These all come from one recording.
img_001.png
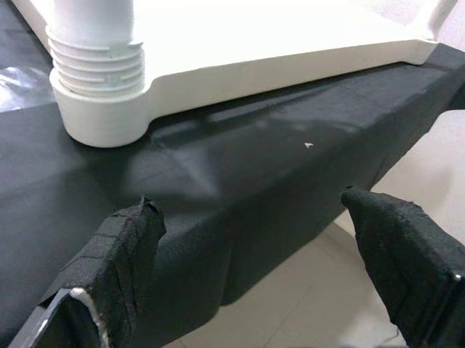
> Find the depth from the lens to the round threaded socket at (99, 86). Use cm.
14.3 centimetres
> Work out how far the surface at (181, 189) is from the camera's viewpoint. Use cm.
16.1 centimetres
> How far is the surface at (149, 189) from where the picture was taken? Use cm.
15.6 centimetres
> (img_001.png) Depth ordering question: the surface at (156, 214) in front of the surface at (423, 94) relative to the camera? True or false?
true
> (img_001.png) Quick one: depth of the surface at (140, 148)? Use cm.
17.7 centimetres
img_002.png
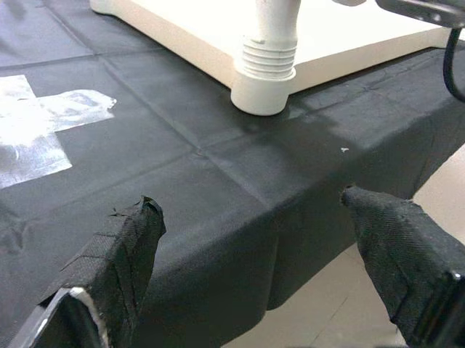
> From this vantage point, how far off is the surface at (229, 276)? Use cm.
16.9 centimetres
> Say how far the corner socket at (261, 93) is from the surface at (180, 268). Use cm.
15.4 centimetres
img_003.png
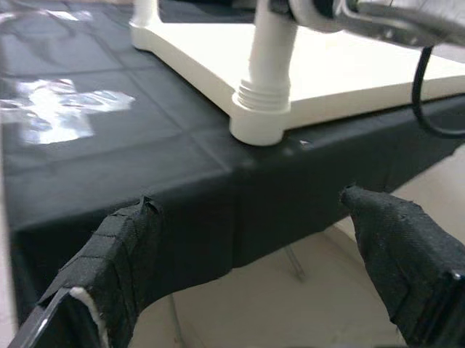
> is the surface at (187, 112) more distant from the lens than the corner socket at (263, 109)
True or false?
true
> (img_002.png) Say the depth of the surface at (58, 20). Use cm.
35.0 centimetres
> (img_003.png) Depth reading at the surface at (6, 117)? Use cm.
27.7 centimetres
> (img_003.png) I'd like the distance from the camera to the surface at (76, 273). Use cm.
6.3 centimetres
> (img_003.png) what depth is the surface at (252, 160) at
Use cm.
26.9 centimetres
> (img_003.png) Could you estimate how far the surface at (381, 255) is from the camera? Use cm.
8.1 centimetres
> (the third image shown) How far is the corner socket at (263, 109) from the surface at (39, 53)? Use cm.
39.5 centimetres
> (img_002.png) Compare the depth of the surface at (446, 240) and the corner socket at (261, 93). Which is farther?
the corner socket at (261, 93)
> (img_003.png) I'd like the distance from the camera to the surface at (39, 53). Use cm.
45.1 centimetres
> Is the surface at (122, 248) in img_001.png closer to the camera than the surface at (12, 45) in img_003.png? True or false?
true
